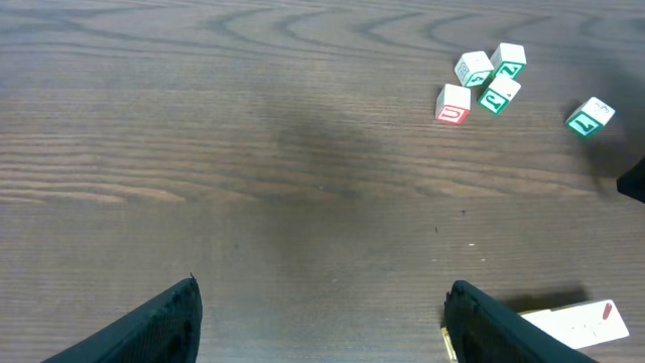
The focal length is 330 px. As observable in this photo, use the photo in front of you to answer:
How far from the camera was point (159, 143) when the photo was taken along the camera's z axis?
0.359 m

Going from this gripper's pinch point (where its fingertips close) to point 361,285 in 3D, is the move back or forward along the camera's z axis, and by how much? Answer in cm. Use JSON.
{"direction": "forward", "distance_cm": 21.5}

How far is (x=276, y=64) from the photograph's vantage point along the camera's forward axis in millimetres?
415

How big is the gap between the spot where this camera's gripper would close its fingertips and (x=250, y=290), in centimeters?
22.8

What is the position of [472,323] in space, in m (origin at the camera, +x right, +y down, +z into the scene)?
(0.036, 0.035, 0.080)

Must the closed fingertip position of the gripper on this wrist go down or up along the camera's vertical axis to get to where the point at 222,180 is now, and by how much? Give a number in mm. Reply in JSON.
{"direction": "up", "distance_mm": 34}

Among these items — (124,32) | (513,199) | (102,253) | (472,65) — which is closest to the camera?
(102,253)

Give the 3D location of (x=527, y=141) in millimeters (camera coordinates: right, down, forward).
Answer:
(244, -48, 391)

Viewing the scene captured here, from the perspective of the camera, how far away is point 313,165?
1.179 feet

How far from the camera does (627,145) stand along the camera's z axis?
1.307 feet

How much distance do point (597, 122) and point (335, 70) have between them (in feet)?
1.020

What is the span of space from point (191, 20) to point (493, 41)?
16.44 inches

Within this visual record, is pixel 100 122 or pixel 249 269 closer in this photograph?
pixel 249 269

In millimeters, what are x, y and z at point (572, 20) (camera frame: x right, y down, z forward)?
(375, -243, 489)

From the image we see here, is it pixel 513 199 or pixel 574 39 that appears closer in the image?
pixel 513 199

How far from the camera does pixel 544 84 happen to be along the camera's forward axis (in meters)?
0.431

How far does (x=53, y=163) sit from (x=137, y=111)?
0.099 metres

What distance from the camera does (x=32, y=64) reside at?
0.392 meters

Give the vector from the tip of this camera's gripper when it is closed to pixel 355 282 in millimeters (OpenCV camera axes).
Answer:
(30, 62, 216)

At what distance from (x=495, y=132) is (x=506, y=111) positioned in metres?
0.039

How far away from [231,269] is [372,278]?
0.441 feet

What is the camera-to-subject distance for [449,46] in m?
0.448

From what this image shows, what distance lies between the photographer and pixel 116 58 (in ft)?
1.325

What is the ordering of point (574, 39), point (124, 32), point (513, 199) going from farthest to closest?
point (574, 39) → point (124, 32) → point (513, 199)

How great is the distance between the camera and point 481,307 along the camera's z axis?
0.250 ft

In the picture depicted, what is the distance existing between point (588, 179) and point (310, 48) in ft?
1.213

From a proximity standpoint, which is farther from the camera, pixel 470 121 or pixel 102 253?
pixel 470 121
